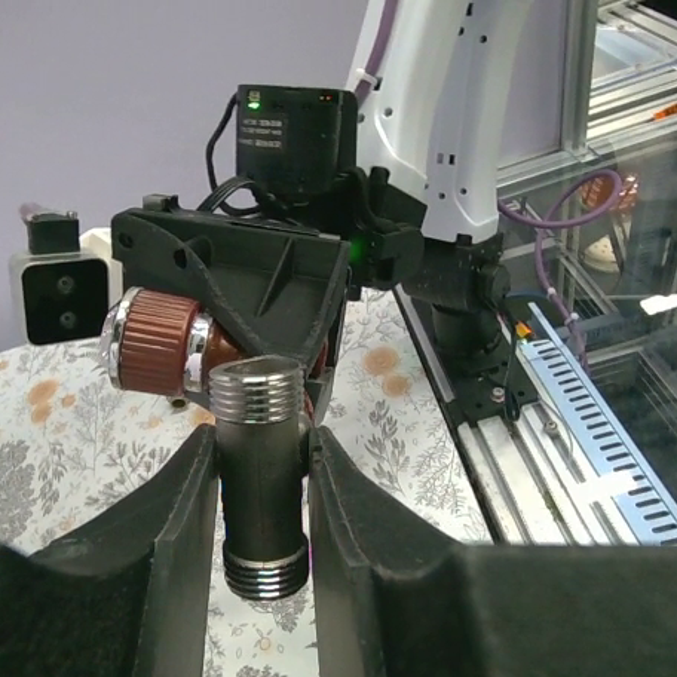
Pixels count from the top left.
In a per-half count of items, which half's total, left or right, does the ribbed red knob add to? left
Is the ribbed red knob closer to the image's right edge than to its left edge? no
